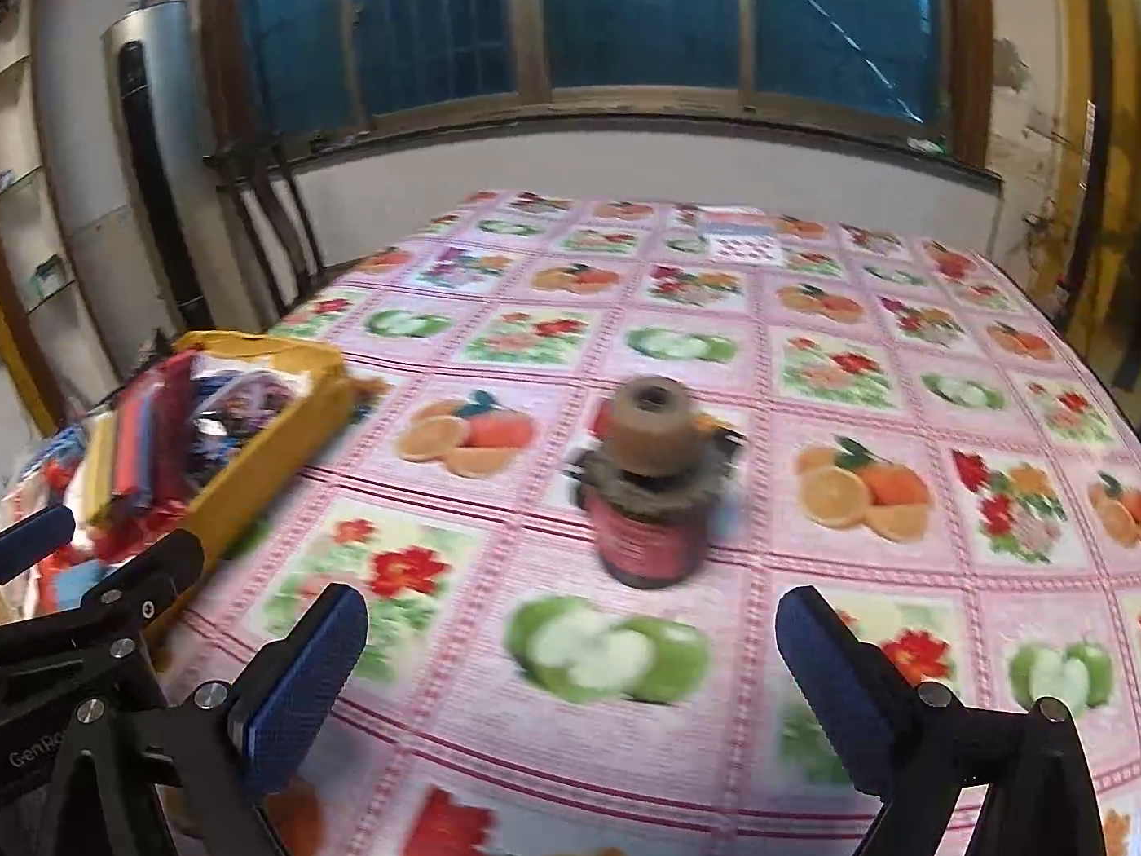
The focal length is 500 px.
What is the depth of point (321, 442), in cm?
29.7
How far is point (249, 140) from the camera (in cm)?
95.2
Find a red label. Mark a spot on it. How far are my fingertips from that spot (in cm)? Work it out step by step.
Where the fingertips would meet: at (571, 582), depth ≈ 12.9 cm
Red label: at (643, 549), depth ≈ 19.2 cm
Forward = object depth − fingertip depth = 19.2 − 12.9 = 6.3 cm
Right of the fingertips ≈ 2.9 cm
Down from the fingertips ≈ 0.5 cm
Distance = √(forward² + right² + down²) = √(6.3² + 2.9² + 0.5²) = 7.0 cm
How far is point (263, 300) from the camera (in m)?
1.801
